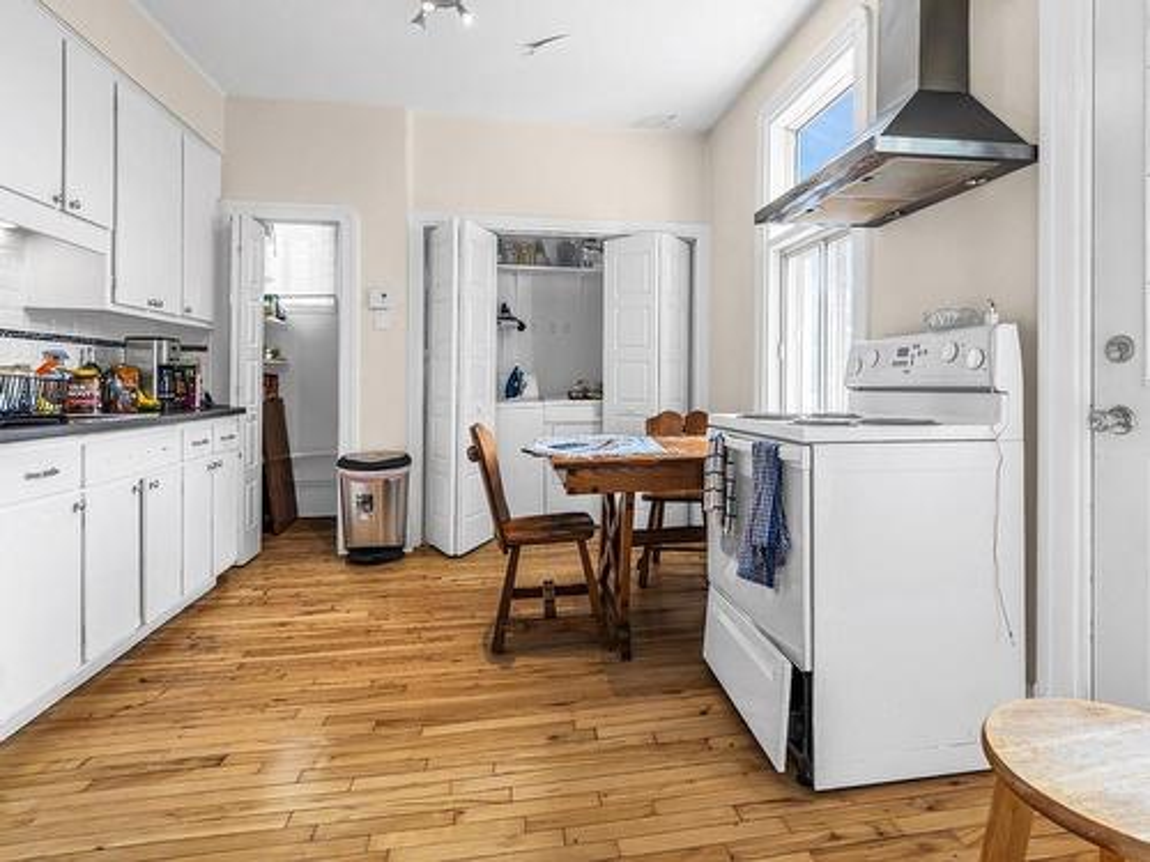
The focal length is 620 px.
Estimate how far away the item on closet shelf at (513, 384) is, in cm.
500.2
